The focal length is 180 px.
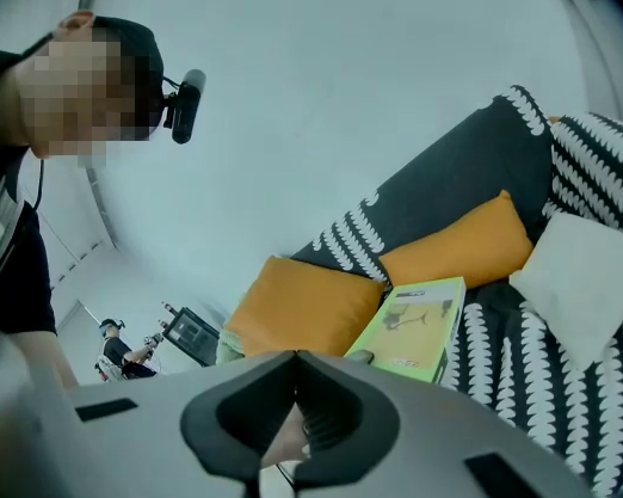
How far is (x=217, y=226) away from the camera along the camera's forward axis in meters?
0.917

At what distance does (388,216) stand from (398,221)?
31 mm

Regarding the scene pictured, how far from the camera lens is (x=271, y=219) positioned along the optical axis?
75.7 centimetres

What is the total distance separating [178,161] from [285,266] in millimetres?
761

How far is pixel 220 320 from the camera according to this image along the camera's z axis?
6.612ft

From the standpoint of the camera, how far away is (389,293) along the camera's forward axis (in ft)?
1.955

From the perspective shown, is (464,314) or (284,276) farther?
(284,276)

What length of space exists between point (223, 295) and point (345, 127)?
60.47 inches

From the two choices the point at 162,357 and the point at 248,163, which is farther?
the point at 162,357

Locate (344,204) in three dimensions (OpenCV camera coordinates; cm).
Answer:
(11.2, -15.1, 60.8)

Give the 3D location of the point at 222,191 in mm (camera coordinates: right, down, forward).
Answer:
(-402, -268, 758)

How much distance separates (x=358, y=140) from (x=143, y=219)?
1.773 m

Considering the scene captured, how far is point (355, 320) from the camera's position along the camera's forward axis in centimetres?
51.4

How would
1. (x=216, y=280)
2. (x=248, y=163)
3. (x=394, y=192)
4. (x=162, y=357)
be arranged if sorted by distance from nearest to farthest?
(x=394, y=192), (x=248, y=163), (x=216, y=280), (x=162, y=357)

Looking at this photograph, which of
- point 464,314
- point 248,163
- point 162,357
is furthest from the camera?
point 162,357

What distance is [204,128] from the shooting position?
589mm

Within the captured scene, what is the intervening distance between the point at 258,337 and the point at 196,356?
1.517 metres

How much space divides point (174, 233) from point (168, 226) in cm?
7.1

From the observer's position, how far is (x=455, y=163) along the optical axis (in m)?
0.365

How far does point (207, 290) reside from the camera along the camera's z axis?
1.565 metres

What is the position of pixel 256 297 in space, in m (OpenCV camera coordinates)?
(-0.223, 0.196, 0.686)

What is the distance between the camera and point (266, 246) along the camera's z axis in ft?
2.848

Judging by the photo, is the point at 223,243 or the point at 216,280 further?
the point at 216,280
